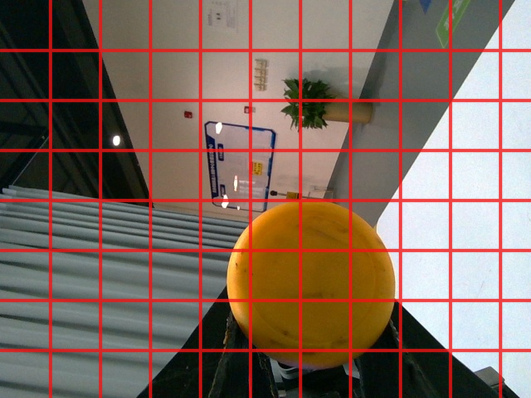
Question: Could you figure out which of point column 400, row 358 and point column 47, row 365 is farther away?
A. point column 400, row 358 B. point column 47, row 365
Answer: B

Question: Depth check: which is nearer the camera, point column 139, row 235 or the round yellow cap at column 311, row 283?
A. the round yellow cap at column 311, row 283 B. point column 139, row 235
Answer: A

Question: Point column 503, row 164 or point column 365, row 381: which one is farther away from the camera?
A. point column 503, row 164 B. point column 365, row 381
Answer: A

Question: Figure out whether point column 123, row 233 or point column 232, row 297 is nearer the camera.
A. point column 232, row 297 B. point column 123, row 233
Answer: A

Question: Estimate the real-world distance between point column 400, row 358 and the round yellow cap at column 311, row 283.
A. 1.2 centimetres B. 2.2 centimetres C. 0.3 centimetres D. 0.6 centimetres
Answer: B

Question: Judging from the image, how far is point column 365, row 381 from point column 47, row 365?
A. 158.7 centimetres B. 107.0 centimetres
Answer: A

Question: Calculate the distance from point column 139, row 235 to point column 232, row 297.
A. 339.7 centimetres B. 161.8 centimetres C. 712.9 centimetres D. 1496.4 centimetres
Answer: B

